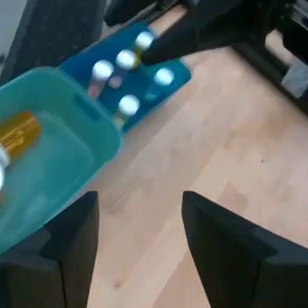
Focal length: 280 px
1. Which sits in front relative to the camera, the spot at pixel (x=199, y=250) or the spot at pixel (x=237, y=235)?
The spot at pixel (x=237, y=235)
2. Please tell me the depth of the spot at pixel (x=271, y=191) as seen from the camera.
51.2 cm
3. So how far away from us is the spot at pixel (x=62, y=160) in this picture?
36.7 cm
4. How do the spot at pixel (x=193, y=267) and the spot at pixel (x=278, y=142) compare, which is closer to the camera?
The spot at pixel (x=193, y=267)
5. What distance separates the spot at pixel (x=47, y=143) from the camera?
36.7 cm
